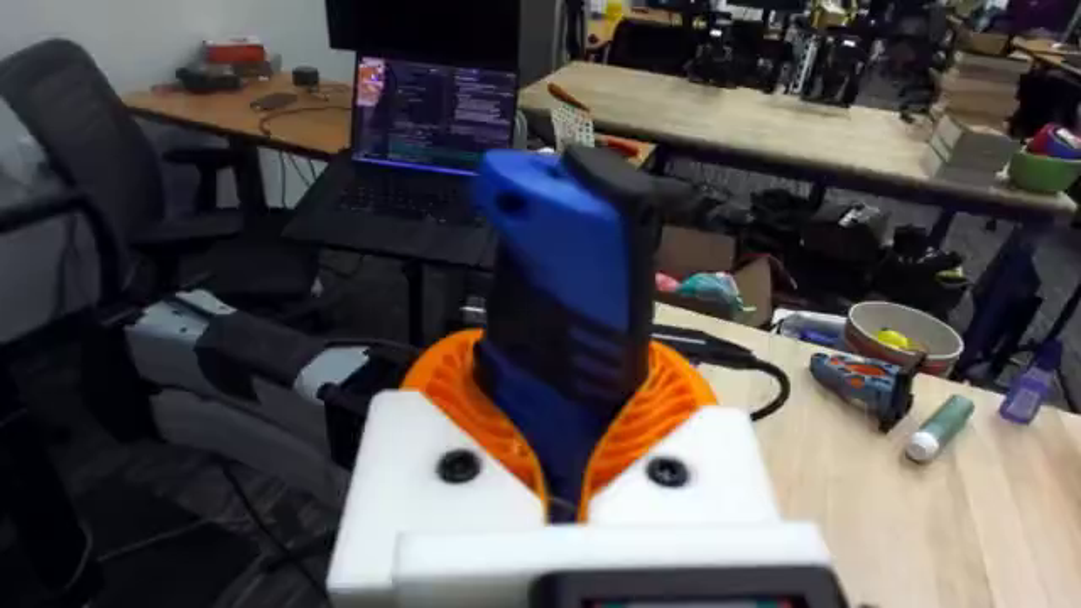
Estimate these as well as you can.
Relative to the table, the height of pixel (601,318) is 385 mm.
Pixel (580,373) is 372 mm above the table.
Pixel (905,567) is 0 mm above the table.
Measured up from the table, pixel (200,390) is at 147 mm.
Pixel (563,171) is 410 mm above the table.
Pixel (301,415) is 163 mm above the table.
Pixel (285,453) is 119 mm above the table.
